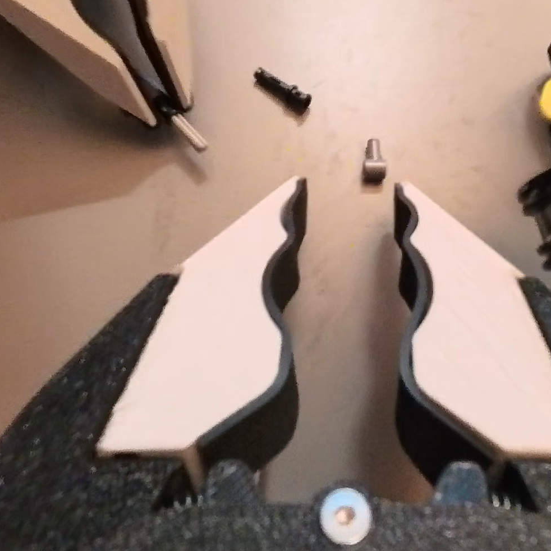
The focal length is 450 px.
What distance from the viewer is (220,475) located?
64mm

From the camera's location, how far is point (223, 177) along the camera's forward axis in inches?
6.59

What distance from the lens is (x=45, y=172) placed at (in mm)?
172

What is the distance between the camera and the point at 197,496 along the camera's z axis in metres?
0.07

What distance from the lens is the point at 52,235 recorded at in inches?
6.60

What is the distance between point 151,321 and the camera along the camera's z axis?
9.0cm

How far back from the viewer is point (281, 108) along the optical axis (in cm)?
17.1

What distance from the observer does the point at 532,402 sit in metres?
0.07

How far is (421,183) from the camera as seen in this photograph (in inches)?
6.37
